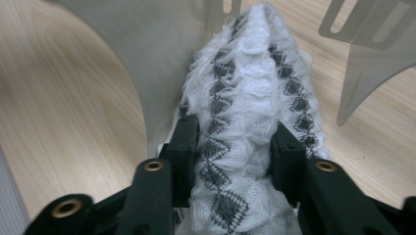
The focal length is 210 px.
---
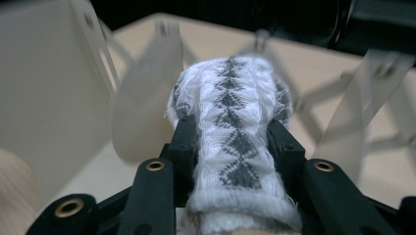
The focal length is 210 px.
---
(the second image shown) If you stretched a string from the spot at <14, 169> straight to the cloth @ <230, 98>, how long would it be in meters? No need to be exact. I get 0.32m.
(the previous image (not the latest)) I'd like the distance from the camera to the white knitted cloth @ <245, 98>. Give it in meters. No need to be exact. Depth: 0.08m.
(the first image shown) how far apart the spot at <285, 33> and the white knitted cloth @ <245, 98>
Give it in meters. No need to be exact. Somewhere around 0.05m.
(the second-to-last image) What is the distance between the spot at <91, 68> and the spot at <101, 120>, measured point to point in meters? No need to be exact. About 0.05m.
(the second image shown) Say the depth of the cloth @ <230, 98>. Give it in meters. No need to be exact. 0.09m or so.
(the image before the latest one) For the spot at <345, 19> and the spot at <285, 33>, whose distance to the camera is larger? The spot at <345, 19> sits farther back.
